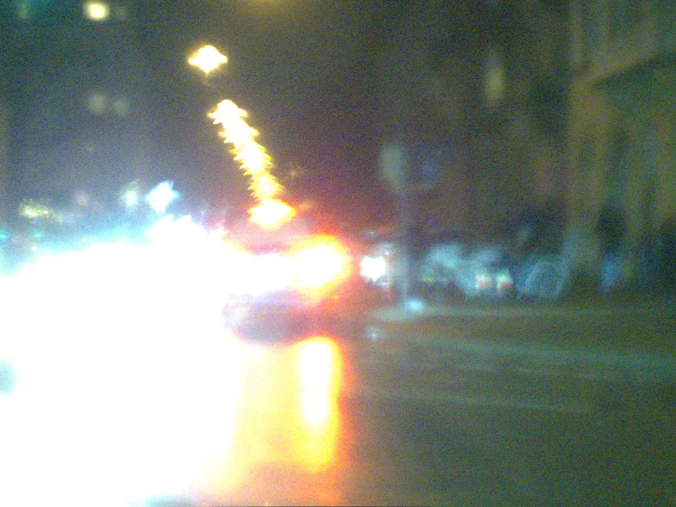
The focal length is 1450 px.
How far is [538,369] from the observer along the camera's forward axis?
53.7 ft

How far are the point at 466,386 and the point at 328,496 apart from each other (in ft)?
19.8

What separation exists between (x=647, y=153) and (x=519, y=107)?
19.5 m

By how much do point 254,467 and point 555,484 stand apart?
1.86 m

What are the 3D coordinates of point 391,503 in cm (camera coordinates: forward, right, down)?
(771, 28, 132)

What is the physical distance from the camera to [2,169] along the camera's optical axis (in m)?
70.1

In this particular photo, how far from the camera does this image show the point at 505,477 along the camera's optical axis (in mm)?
8668

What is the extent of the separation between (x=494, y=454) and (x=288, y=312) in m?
14.1

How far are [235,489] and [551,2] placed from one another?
37500mm

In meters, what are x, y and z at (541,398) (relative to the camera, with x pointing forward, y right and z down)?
(13.35, 1.87, 1.33)

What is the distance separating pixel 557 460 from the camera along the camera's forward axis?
31.0 ft

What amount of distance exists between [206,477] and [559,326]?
540 inches

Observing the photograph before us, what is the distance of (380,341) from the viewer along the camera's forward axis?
31.3 metres

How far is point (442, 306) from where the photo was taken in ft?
88.0

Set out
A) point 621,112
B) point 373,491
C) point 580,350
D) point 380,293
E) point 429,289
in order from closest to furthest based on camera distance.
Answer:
point 373,491
point 580,350
point 429,289
point 380,293
point 621,112

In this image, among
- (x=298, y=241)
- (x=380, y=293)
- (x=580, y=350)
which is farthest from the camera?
(x=380, y=293)

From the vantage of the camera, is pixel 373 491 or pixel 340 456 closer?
pixel 373 491

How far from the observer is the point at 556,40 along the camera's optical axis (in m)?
44.5

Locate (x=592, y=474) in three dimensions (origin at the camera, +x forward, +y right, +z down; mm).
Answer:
(9021, 1580, 1364)

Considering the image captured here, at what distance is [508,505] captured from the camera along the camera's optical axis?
309 inches

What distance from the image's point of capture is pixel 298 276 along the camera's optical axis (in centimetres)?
2357

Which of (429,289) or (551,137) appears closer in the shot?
(429,289)
